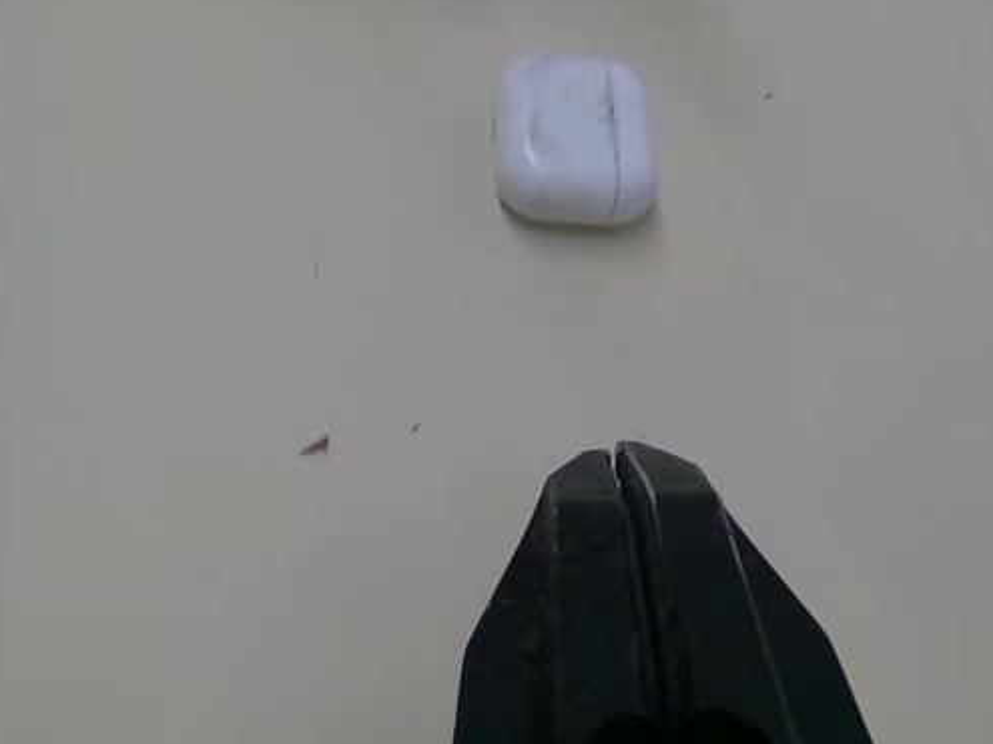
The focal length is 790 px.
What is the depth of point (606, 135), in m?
0.21
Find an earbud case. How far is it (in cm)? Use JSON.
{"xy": [578, 135], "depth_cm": 21.0}
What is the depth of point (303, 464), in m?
0.18
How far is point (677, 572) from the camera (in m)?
0.07
